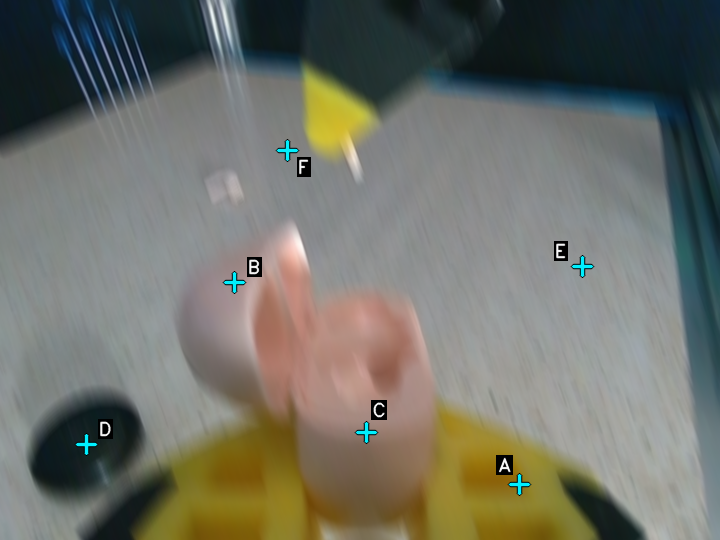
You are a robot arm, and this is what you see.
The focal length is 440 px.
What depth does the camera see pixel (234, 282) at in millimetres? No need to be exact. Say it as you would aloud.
Sixty-two millimetres

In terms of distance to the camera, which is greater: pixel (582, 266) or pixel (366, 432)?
Pixel (582, 266)

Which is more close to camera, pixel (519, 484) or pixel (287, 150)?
Pixel (519, 484)

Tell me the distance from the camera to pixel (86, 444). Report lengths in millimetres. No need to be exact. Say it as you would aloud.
Two hundred five millimetres

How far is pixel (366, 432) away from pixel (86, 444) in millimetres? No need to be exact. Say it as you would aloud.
Two hundred nine millimetres

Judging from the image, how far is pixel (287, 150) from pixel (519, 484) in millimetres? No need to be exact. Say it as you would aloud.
Four hundred sixty-one millimetres

